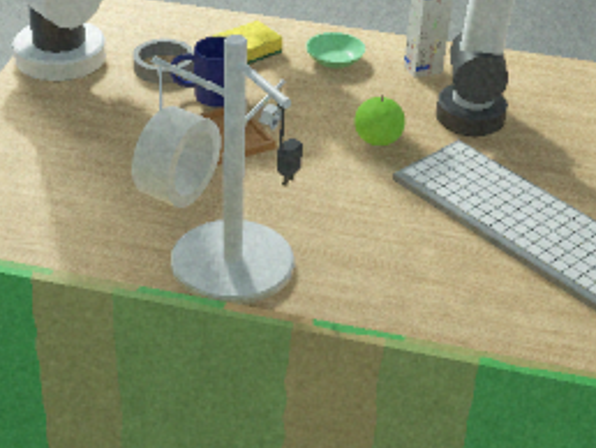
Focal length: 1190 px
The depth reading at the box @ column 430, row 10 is 176 cm.
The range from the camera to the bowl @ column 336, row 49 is 188 cm.
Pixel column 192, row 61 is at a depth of 180 cm.
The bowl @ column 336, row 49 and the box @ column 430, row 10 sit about 18 cm from each other.
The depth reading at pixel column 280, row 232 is 152 cm.
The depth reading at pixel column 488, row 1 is 160 cm.
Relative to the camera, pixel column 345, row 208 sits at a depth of 156 cm.
